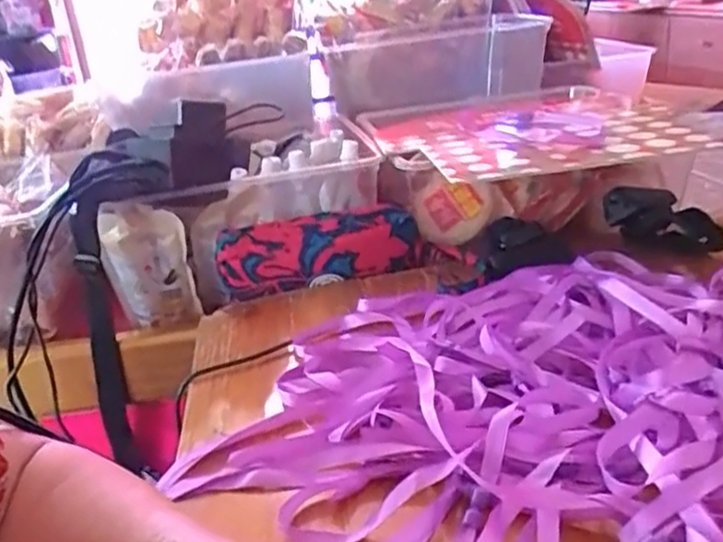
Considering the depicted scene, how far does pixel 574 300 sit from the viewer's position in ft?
1.522

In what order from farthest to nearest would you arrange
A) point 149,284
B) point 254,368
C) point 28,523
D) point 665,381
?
point 149,284 > point 254,368 > point 665,381 > point 28,523

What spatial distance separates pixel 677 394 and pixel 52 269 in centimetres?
55.4

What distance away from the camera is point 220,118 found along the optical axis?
0.757m

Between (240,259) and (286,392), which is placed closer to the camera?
(286,392)

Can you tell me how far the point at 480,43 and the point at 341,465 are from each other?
2.287 feet

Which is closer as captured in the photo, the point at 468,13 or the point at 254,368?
the point at 254,368

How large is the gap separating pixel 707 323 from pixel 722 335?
11 millimetres

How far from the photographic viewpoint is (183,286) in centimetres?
66.3

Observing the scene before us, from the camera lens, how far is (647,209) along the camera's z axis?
1.951ft

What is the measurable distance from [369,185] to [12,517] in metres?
0.464

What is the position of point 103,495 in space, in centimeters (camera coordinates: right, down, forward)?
(-10.5, 9.2, 27.4)

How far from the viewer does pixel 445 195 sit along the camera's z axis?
64.2cm

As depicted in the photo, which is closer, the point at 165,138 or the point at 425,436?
the point at 425,436

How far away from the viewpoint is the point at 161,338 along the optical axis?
624 millimetres

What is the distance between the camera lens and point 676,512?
286 millimetres

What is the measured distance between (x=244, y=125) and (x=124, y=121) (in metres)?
0.177

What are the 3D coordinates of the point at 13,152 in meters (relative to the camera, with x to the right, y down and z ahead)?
(-0.463, -0.158, 0.892)

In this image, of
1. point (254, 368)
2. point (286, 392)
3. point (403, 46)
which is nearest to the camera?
point (286, 392)

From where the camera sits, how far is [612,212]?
611 mm

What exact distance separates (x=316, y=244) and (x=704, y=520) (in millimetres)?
378

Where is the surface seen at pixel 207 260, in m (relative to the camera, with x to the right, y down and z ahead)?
(-0.152, -0.011, 0.664)

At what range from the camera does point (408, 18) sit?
113.1cm
